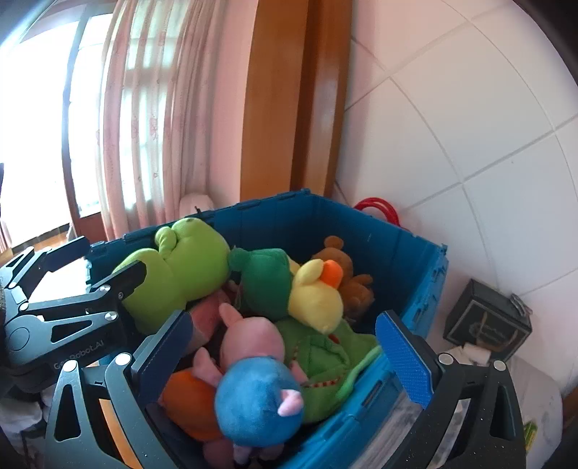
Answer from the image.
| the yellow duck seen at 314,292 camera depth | 28.6 centimetres. |
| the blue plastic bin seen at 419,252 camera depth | 41.7 centimetres. |
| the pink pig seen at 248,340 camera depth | 23.4 centimetres. |
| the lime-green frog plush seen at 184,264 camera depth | 28.8 centimetres. |
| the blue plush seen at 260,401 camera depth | 15.2 centimetres. |
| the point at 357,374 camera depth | 21.7 centimetres. |
